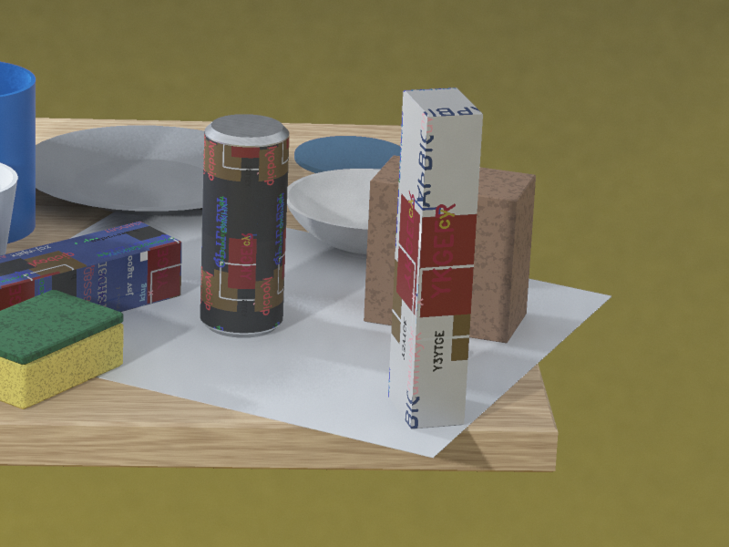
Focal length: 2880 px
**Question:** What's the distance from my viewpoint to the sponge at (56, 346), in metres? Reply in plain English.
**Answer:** The sponge at (56, 346) sits about 1.72 meters away.

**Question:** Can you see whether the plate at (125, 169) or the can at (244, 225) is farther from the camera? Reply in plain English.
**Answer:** The plate, it's more distant.

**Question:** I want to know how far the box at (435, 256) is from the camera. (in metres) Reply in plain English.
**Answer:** That's 1.67 meters.

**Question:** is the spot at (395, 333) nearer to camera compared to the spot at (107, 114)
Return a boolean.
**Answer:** true

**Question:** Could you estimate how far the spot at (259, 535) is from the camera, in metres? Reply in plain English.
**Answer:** Roughly 3.01 meters from the viewpoint.

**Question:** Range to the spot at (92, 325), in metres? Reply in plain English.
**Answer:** Looks like 1.74 meters.

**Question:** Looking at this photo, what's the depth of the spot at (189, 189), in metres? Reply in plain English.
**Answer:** Maybe 2.07 meters.

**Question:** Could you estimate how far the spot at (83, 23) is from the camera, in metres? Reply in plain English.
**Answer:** The depth is 4.68 meters.

